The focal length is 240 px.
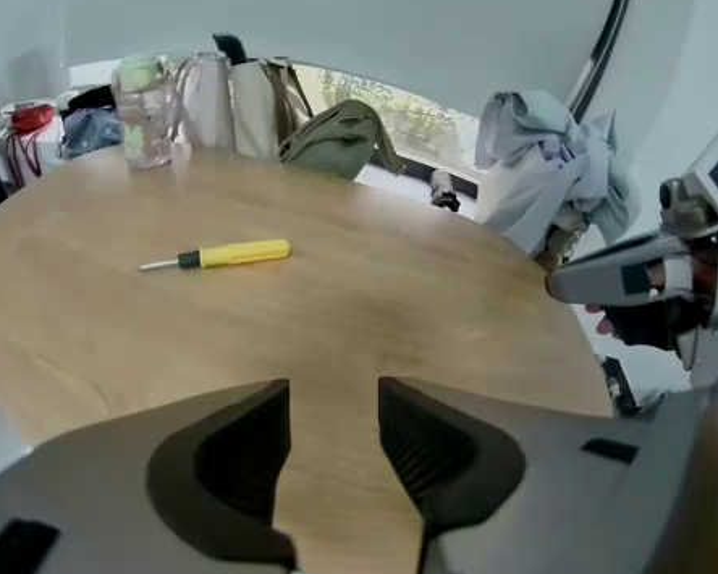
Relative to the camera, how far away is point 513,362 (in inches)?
9.87

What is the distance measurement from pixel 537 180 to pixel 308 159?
434mm

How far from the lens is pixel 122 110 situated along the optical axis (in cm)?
20.7

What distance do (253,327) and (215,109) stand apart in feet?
1.435

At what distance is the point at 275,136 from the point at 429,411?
1.669 ft

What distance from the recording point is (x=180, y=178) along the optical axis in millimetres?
300

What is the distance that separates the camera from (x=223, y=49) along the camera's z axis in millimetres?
241

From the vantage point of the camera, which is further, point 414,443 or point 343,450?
point 343,450

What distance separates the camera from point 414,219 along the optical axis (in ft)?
1.300

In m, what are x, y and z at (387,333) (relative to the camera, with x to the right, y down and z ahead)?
(0.027, 0.045, 0.231)

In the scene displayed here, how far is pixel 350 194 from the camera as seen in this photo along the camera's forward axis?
394 mm

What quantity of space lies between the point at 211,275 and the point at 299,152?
1.017 feet

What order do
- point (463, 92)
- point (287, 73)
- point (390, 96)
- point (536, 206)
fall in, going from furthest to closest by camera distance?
point (390, 96), point (463, 92), point (287, 73), point (536, 206)

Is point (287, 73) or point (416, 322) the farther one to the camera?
point (287, 73)

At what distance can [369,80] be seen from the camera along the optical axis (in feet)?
1.667

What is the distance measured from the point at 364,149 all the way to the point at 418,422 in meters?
0.434

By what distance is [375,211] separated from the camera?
14.97 inches

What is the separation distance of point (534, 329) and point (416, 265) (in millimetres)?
185

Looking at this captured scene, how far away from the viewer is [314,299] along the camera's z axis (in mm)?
232

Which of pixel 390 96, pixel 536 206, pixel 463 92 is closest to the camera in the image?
pixel 536 206

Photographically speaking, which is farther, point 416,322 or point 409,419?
point 416,322

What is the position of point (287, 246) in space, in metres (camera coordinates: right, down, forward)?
(-0.076, -0.043, 0.249)

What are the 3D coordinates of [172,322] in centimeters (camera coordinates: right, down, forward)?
(-15.5, 3.3, 17.1)
